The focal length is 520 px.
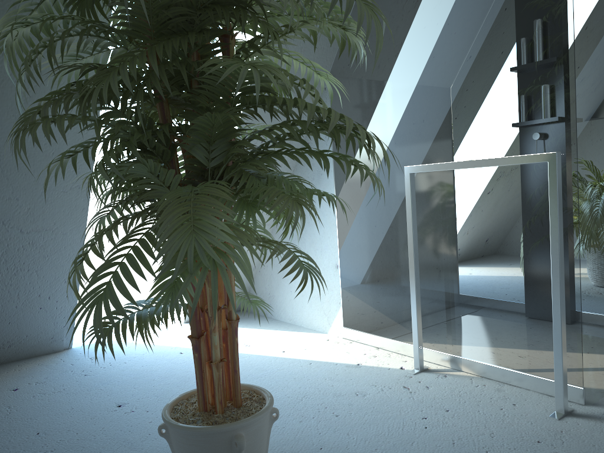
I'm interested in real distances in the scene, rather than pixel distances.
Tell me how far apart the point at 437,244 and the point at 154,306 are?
133 centimetres

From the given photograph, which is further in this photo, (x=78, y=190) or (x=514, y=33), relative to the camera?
(x=78, y=190)

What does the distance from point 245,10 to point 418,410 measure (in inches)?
55.6

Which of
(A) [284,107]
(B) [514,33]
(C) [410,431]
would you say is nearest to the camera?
(A) [284,107]

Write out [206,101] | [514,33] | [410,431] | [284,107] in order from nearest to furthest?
[284,107]
[206,101]
[410,431]
[514,33]

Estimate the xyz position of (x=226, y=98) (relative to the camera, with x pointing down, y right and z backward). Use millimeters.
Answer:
(-294, -174, -1203)

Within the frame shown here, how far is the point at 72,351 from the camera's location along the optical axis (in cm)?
284

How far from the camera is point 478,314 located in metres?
2.09

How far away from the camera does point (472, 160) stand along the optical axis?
1.89m

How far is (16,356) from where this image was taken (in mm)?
2709

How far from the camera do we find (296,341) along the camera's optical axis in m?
2.75

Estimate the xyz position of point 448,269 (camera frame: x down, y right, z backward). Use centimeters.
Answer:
(18, 61, -218)

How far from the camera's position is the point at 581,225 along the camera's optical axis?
2.71m

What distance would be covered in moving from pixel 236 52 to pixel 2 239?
1.60 meters

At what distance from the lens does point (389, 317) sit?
97.5 inches

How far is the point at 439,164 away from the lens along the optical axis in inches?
79.1

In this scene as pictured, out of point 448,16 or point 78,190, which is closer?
point 448,16

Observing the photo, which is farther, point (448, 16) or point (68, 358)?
point (68, 358)

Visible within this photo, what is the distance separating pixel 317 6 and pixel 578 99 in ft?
6.74

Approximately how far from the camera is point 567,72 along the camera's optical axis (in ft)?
5.66

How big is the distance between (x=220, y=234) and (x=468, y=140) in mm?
1467

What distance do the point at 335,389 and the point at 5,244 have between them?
154cm

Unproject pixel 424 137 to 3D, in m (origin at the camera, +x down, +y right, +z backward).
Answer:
(-0.38, 0.52, -2.21)
